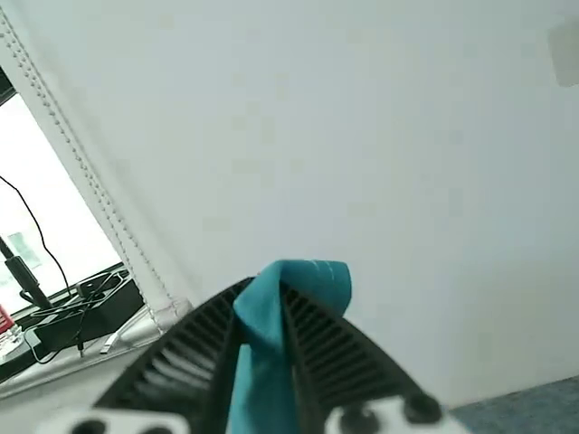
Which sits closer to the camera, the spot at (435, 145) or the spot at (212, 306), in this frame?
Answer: The spot at (212, 306)
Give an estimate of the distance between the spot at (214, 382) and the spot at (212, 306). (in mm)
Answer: 28mm
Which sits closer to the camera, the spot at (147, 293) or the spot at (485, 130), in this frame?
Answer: The spot at (485, 130)
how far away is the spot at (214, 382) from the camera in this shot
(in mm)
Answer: 88mm
